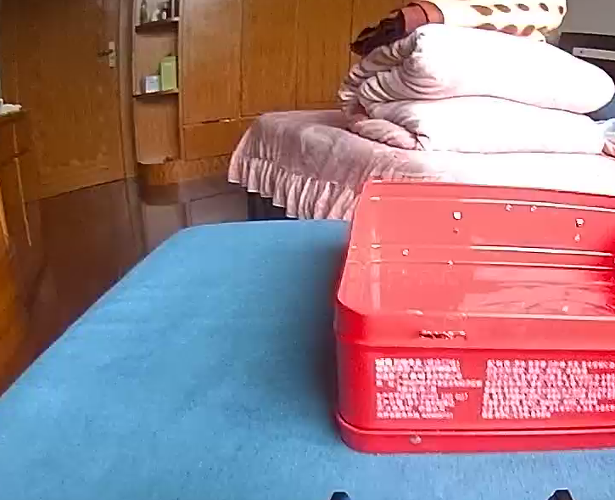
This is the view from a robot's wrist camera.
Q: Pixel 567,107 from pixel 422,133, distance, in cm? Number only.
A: 45.7
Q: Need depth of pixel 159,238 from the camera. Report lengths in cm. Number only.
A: 237.3
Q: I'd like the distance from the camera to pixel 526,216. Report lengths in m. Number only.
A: 0.384
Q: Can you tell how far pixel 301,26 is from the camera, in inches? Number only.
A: 131.0
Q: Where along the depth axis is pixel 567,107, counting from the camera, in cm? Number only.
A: 127.9
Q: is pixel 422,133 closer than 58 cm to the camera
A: no
